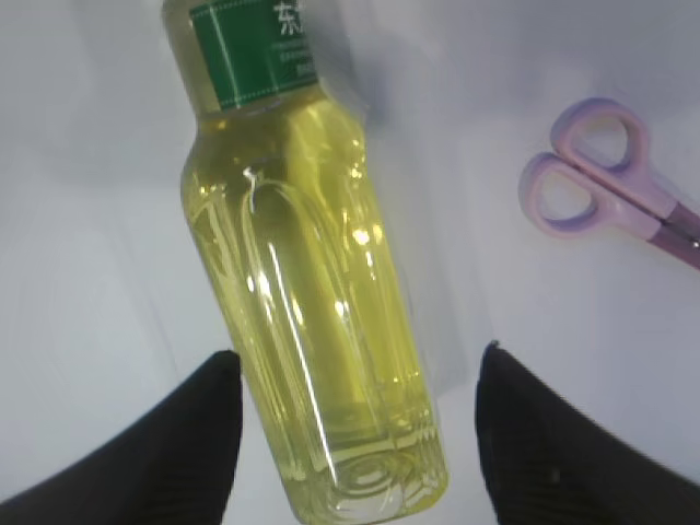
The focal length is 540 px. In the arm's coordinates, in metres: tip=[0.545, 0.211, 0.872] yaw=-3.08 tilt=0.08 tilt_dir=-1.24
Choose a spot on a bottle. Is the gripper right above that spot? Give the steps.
Bottle: at (312, 329)
Spot straight below the gripper: (362, 291)
Error right in the image: about -0.016 m
Error up in the image: about -0.010 m
Image right, in the arm's axes = (cos(yaw), sin(yaw)) = (cos(-3.08), sin(-3.08)) = (-0.998, -0.062)
Image up, in the arm's axes = (-sin(yaw), cos(yaw)) = (0.062, -0.998)
Move = error right * image right + error up * image up = -0.016 * (-0.998, -0.062) + (-0.010) * (0.062, -0.998) = (0.015, 0.011) m
Target = tip + move = (0.545, 0.211) + (0.015, 0.011) = (0.560, 0.222) m
Distance to move = sqrt(0.015^2 + 0.011^2) = 0.019 m
Lined up (within 0.02 m)? 0.019 < 0.02, so yes
